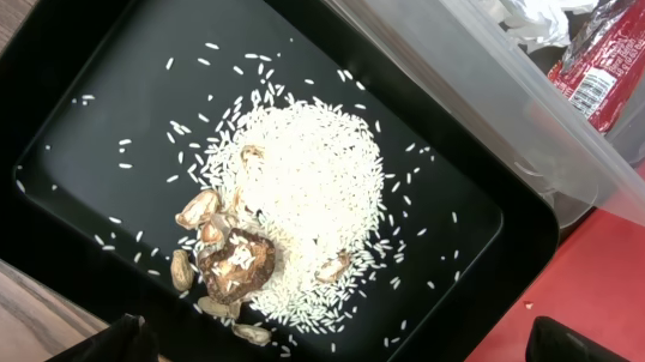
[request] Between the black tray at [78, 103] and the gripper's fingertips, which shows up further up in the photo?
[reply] the black tray at [78, 103]
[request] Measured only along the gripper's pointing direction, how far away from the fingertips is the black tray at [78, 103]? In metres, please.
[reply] about 0.137 m
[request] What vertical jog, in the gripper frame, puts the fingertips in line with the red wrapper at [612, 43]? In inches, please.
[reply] up: 2.2 in
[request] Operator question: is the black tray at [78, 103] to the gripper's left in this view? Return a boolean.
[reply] true
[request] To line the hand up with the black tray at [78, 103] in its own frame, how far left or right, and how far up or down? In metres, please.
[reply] left: 0.141 m, up: 0.028 m
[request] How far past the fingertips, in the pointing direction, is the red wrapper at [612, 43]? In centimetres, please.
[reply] about 16.4 cm
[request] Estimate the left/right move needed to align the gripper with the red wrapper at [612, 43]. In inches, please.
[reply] right: 6.0 in
